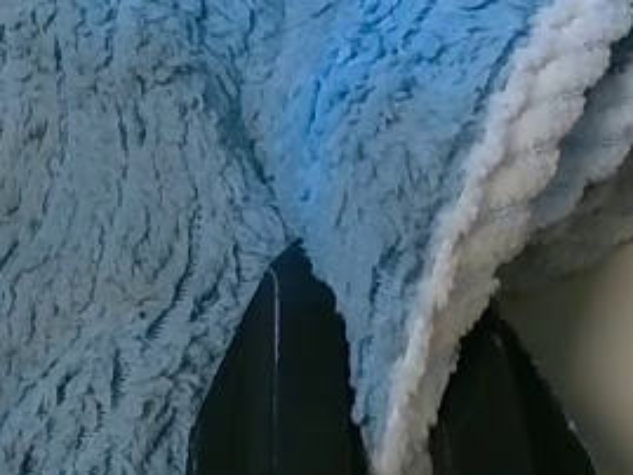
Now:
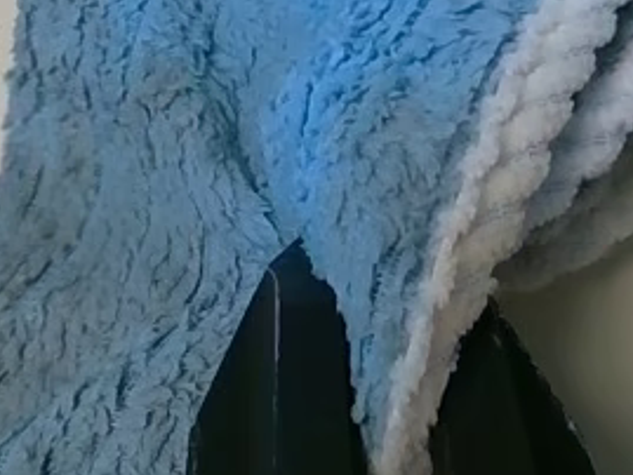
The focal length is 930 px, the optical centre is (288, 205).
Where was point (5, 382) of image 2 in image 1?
moved
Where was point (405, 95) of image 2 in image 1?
moved
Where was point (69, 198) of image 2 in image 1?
moved
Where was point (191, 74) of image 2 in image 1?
moved
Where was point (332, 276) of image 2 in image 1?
moved
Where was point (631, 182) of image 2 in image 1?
moved
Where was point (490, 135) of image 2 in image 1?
moved
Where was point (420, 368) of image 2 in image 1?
moved
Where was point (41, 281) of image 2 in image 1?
moved
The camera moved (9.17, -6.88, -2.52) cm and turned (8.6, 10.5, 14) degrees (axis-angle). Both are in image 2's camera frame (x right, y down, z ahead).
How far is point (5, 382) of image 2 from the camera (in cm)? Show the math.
Match in image 1: it moved, so can't triangulate
Depth ~ 13.3 cm
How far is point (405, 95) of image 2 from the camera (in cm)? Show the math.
Match in image 1: it moved, so can't triangulate
Depth ~ 10.4 cm
